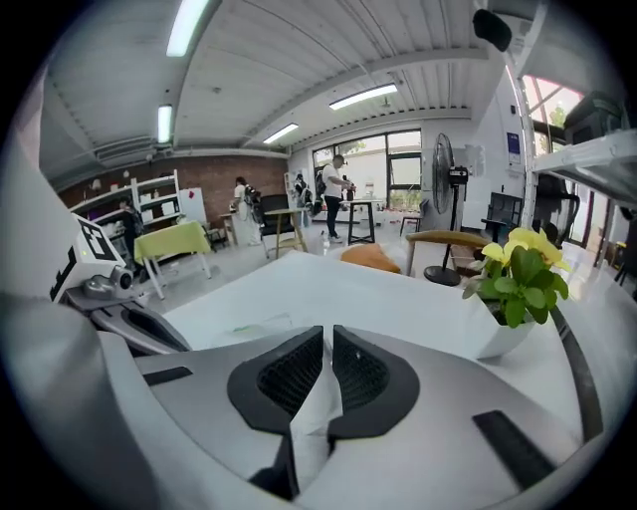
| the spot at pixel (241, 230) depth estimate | 3.24 m |
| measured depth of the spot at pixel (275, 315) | 0.23 m |
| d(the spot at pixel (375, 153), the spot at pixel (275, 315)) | 4.73 m |
